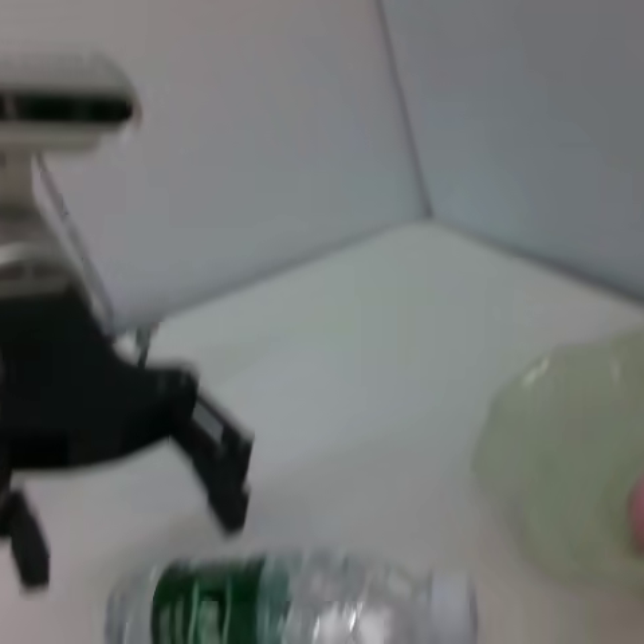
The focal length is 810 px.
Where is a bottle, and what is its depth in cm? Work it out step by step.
Location: (321, 596)
Opposite edges: (112, 597), (474, 597)
Size in the image = 474 - 112 = 362 px
Actual size: about 17.9 cm
Depth = focal length * actual size / size in the image = 810 * 17.9 / 362 = 40.1 cm
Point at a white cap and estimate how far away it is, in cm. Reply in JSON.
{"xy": [452, 600], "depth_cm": 38.1}
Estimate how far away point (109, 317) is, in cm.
81.6
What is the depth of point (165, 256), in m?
0.818
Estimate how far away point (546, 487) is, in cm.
44.4
